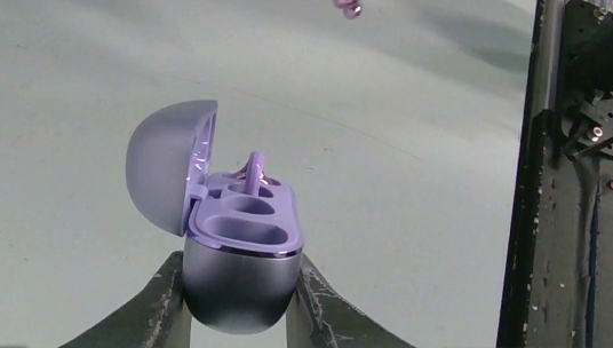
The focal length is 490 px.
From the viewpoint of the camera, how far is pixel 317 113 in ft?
1.52

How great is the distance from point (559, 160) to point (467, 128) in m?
0.10

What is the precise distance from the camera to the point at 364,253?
41.9cm

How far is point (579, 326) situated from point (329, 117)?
284 millimetres

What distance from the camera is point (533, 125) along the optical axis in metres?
0.53

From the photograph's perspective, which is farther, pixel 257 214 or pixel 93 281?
pixel 93 281

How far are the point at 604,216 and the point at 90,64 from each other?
1.632ft

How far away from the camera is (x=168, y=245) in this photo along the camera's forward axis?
37.3 cm

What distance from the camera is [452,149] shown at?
1.612 ft

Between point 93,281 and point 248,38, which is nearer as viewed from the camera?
point 93,281

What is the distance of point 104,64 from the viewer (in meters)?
0.42

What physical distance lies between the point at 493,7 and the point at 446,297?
348 mm

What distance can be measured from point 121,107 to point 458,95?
0.33 meters

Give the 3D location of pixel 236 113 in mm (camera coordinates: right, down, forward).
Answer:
(-64, -53, 439)

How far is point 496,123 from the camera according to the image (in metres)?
0.52

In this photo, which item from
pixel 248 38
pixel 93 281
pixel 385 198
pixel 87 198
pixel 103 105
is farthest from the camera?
pixel 248 38

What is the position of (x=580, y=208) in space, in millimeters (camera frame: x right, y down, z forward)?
(259, 34, 498)

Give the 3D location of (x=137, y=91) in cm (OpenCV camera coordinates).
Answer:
(-14.8, -7.2, 42.1)

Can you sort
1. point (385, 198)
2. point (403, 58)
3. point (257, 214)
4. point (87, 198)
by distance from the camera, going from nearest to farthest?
1. point (257, 214)
2. point (87, 198)
3. point (385, 198)
4. point (403, 58)

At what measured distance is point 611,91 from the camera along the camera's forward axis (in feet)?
1.79

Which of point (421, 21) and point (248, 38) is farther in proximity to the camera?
point (421, 21)

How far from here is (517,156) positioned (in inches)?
20.11

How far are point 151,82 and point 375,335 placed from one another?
38.8 centimetres
